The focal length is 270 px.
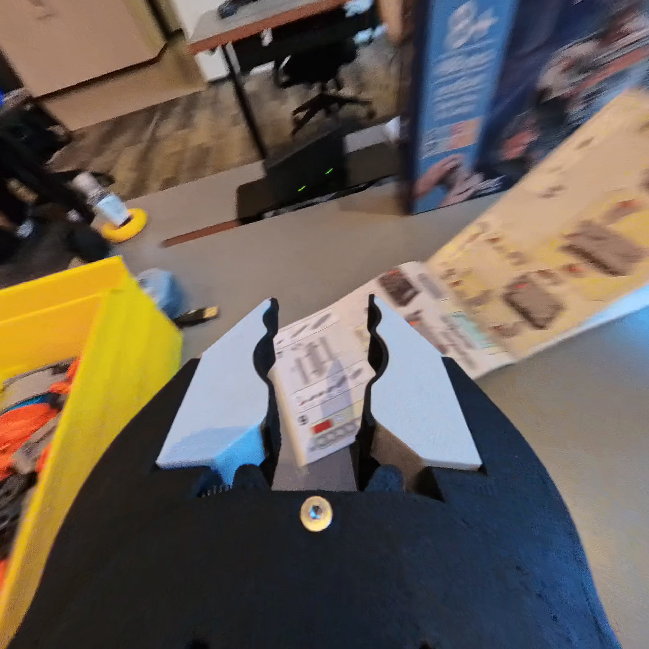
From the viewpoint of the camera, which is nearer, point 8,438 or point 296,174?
point 8,438

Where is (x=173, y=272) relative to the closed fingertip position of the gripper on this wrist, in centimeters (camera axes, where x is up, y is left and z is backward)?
(5.4, 19.8, -20.4)

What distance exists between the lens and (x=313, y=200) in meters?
0.39

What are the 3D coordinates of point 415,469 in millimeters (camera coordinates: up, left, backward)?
(-34, -21, -63)

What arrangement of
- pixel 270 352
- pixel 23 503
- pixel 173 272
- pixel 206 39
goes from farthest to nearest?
pixel 206 39, pixel 173 272, pixel 23 503, pixel 270 352

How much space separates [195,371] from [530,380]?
0.23 meters

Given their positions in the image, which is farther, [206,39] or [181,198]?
[206,39]

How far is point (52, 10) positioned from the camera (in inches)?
154.05

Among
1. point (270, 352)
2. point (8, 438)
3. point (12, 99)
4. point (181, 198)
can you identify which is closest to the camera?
point (270, 352)

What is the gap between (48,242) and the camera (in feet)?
6.47

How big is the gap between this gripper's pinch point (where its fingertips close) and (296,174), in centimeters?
29.2

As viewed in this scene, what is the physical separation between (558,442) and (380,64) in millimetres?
3667

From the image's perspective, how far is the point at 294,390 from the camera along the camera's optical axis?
23.2cm

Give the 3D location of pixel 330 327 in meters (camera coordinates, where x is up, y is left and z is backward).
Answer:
(-0.003, -0.005, -0.256)

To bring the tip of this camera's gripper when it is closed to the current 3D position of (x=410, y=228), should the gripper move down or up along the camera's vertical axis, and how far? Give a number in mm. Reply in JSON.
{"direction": "up", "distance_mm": 97}

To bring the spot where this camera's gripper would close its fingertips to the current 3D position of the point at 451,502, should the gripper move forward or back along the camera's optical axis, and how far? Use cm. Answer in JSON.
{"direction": "back", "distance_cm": 9.8}

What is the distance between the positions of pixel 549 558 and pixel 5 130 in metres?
2.40

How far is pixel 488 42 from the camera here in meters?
0.20

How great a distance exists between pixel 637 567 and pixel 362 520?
0.20 m

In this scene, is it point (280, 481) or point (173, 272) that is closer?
point (280, 481)

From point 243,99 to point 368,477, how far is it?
6.277 ft

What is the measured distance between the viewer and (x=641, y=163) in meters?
0.19

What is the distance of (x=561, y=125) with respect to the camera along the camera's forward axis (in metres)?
0.26

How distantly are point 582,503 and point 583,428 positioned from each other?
0.151ft

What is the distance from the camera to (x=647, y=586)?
13.8cm

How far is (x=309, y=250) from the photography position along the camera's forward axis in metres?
0.33

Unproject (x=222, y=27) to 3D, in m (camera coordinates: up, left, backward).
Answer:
(1.215, 0.416, -1.115)
